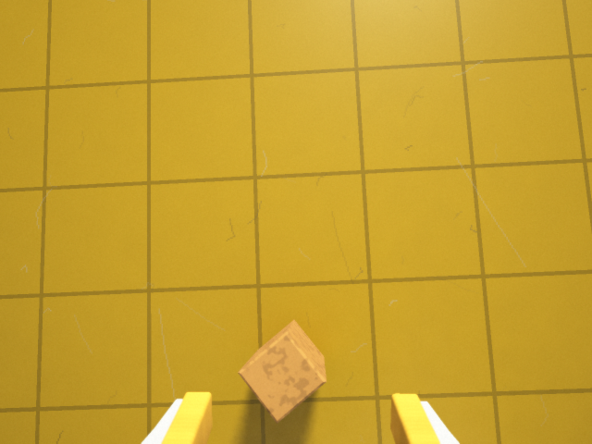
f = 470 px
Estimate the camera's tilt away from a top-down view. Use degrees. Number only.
8
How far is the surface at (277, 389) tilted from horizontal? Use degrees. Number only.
0
